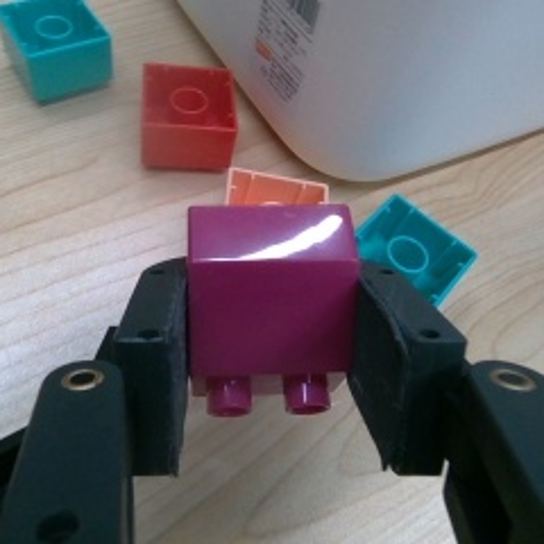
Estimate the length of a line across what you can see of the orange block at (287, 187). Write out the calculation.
Physical size: about 3.1 cm
Endpoints: (227, 187), (327, 187)
Apparent size = 327 - 227 = 100 px
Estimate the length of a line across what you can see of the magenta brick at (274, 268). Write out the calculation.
Physical size: about 3.4 cm
Endpoints: (274, 207), (274, 379)
Apparent size = 379 - 207 = 172 px
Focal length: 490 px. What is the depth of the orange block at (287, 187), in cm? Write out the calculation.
Depth = focal length * physical size / apparent size = 490 * 3.1 / 100 = 15.2 cm
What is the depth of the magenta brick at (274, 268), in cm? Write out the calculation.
Depth = focal length * physical size / apparent size = 490 * 3.4 / 172 = 9.7 cm
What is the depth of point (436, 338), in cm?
7.2
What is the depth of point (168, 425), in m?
0.075
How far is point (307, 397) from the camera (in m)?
0.094
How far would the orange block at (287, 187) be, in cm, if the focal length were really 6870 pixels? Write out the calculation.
Depth = focal length * physical size / apparent size = 6870 * 3.1 / 100 = 213.0 cm
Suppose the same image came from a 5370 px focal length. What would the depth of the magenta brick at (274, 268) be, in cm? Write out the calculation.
Depth = focal length * physical size / apparent size = 5370 * 3.4 / 172 = 106.2 cm
